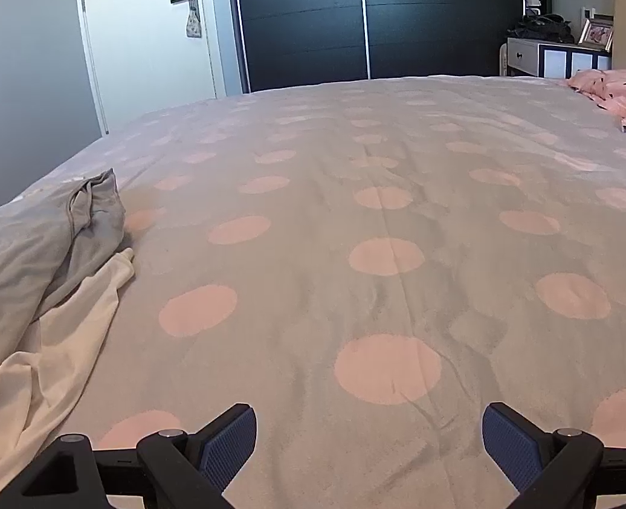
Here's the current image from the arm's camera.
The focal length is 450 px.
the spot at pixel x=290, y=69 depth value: 241.2cm.
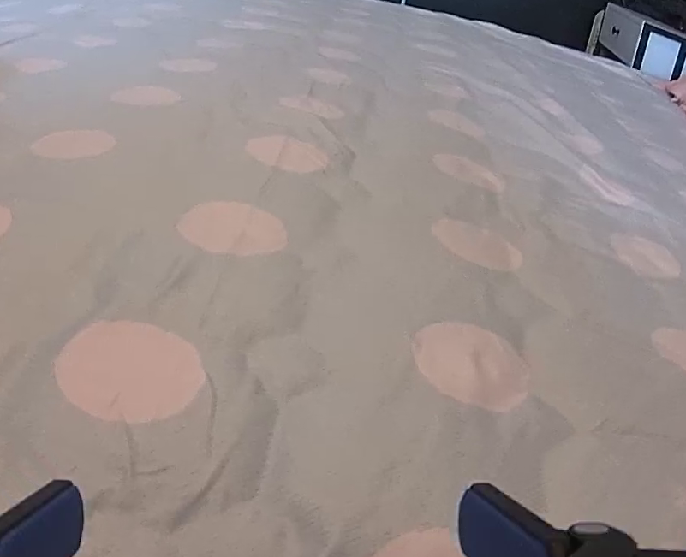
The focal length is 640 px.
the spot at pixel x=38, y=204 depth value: 40.6cm.
